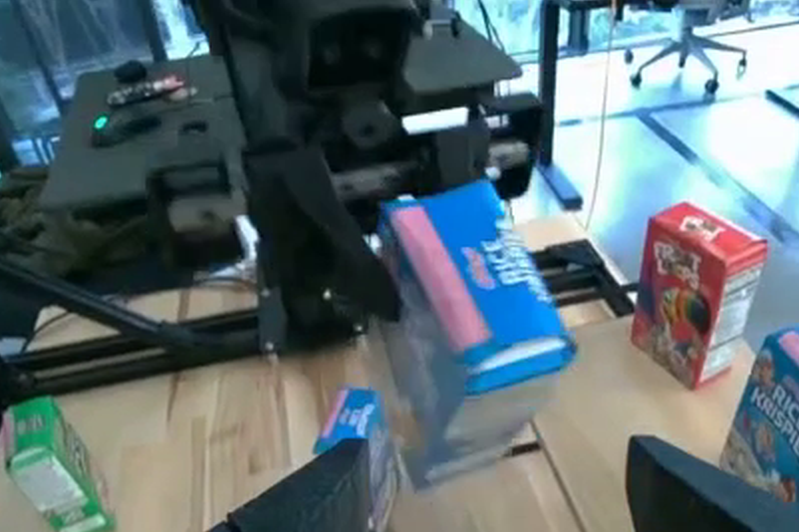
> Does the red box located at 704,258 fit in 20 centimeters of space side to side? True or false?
true
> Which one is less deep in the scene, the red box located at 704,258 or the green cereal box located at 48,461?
red box
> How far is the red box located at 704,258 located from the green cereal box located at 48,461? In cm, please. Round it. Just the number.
53
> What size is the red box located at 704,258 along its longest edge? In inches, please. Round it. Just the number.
5
